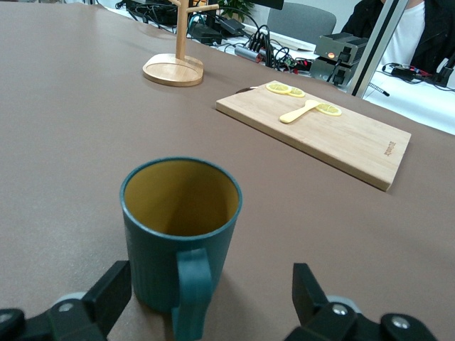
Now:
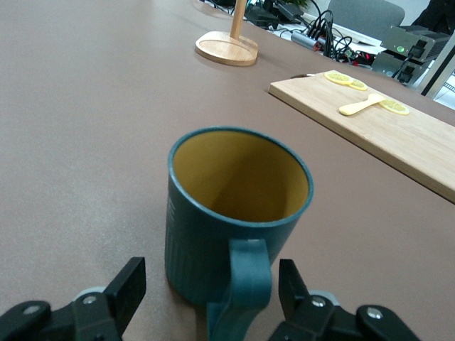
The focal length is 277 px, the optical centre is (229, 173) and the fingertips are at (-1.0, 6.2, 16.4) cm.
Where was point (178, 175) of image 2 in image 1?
[130, 207]
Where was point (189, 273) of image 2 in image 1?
[151, 285]
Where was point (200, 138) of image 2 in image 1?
[146, 170]
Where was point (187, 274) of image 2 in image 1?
[150, 287]
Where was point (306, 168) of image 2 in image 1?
[236, 183]
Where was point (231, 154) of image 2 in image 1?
[177, 179]
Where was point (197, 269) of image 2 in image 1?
[157, 281]
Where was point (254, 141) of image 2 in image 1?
[194, 166]
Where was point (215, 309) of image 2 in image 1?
[177, 313]
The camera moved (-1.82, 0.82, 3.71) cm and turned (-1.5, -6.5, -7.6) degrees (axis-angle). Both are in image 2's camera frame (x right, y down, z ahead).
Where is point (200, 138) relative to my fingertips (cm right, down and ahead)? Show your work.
Match in image 1: (146, 170)
Lens distortion: small
Corrected for the turn = (146, 170) rotated by (1.5, 6.5, 7.6) degrees = (181, 154)
Disparity in x = 181 - 200 = -19 px
Pixels from centre = 181 - 229 = -48 px
Depth = (focal length * move right - pixels from centre * move ahead) / disparity = (277 * (-1.82) - (-48) * 3.71) / (-19) = (-504.14 - (-178.08)) / (-19) = -326.06 / (-19) = 17.2 cm
Right of the camera = (x - centre x) * depth / focal length = (200 - 229) * 17.2 / 277 = -1.8 cm
Down from the camera = (y - centre y) * depth / focal length = (138 - 173) * 17.2 / 277 = -2.2 cm
Offset = (right, down, depth) - fingertips = (-1.8, -2.2, 17.2) - (-1.0, 6.2, 16.4) = (-0.8, -8.4, 0.8) cm
If I closed now, would that point be between the fingertips? no
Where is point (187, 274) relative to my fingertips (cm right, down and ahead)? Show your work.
Match in image 1: (150, 287)
Lens distortion: small
Corrected for the turn = (150, 287) rotated by (1.5, 6.5, 7.6) degrees = (170, 267)
Disparity in x = 170 - 187 = -17 px
Pixels from centre = 170 - 229 = -59 px
Depth = (focal length * move right - pixels from centre * move ahead) / disparity = (277 * (-1.82) - (-59) * 3.71) / (-17) = (-504.14 - (-218.89)) / (-17) = -285.25 / (-17) = 16.8 cm
Right of the camera = (x - centre x) * depth / focal length = (187 - 229) * 16.8 / 277 = -2.5 cm
Down from the camera = (y - centre y) * depth / focal length = (274 - 173) * 16.8 / 277 = 6.1 cm
Offset = (right, down, depth) - fingertips = (-2.5, 6.1, 16.8) - (-1.0, 6.2, 16.4) = (-1.5, -0.1, 0.4) cm
If I closed now, would that point be between the fingertips? yes
